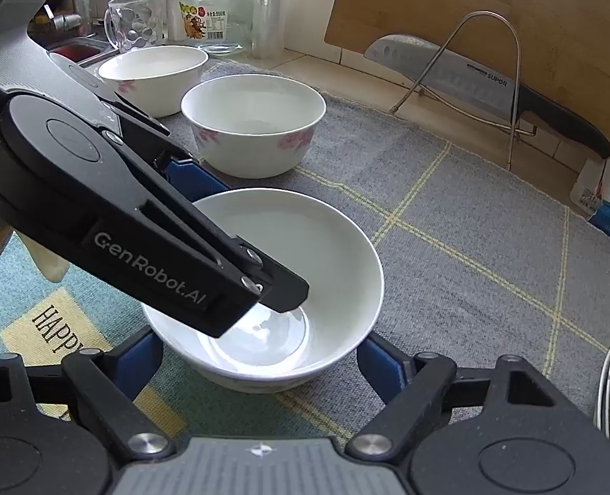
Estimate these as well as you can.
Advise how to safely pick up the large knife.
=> Grasp it by its black handle and keep clear of the blade.
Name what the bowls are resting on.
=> A cloth with yellow lines
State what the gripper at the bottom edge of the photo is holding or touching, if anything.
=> Its jaws are on either side of the nearest white bowl, seemingly gripping it.
Estimate depth: the white bowl seen at (315, 253).
=> Around 18.4 cm.
